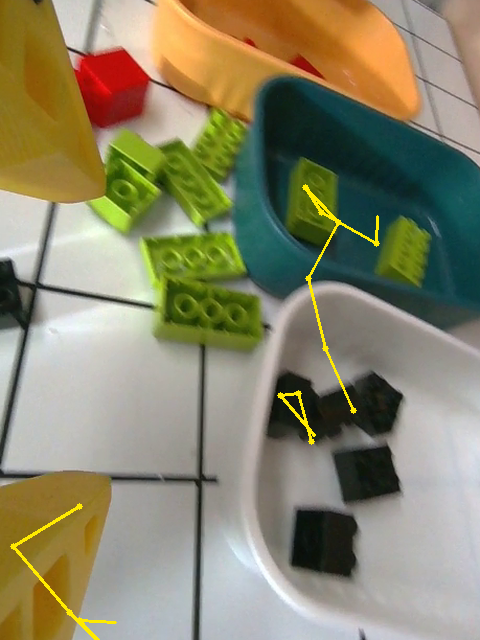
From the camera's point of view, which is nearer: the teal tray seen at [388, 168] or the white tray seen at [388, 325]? white tray
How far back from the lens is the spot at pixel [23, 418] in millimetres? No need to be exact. 202
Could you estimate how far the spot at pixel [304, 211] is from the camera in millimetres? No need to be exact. 318
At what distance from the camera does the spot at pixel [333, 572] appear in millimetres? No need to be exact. 203
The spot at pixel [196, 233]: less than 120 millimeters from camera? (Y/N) N
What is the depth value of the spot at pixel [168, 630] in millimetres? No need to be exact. 193
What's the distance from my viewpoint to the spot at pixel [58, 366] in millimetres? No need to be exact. 218
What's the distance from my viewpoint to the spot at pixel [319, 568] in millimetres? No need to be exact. 204
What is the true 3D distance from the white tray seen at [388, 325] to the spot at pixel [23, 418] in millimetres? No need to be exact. 210
